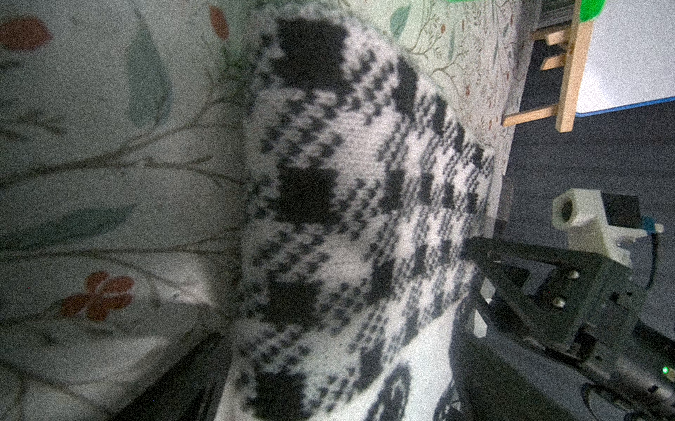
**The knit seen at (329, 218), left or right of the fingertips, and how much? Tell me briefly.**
It comes to 0.3 cm left.

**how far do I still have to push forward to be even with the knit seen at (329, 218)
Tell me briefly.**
That'd be 0.8 cm.

